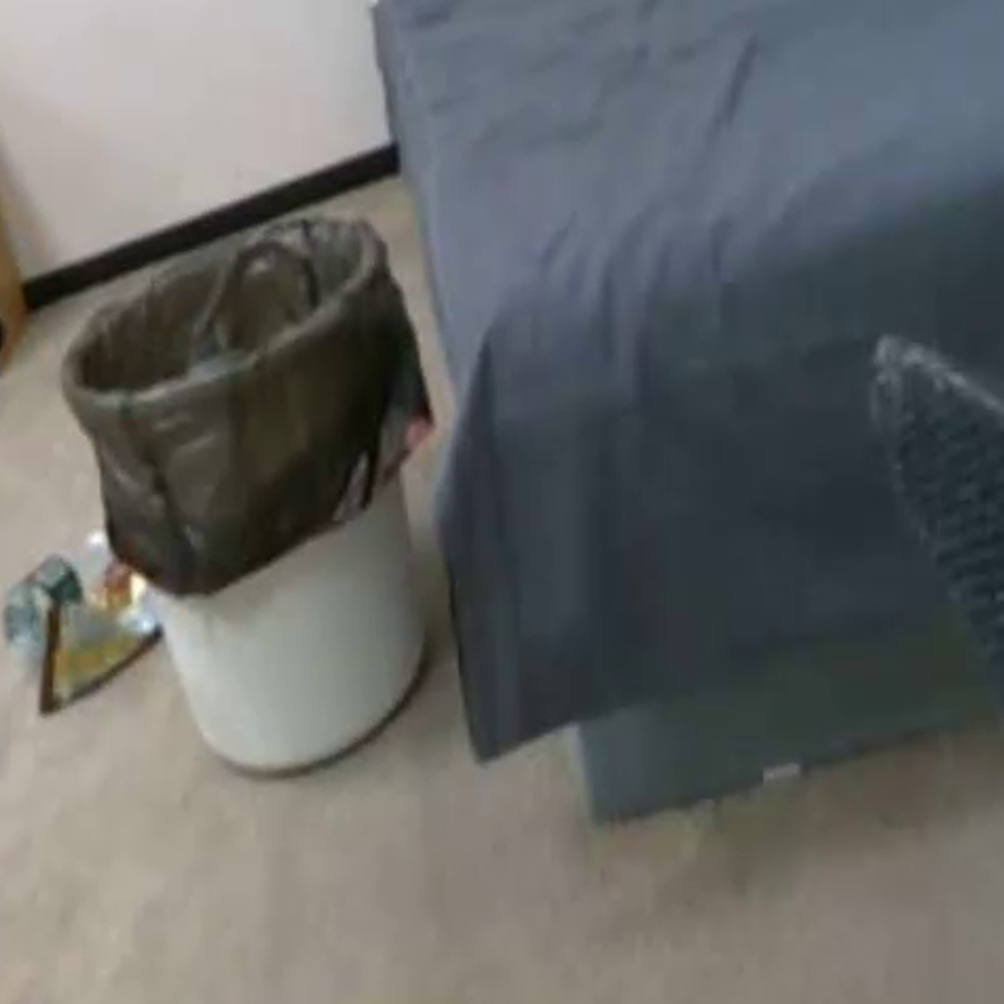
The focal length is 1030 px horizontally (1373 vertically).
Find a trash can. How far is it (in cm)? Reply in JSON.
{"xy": [248, 398], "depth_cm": 68.2}
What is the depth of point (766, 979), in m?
0.544
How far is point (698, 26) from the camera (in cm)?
84.4
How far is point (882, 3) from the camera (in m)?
0.746
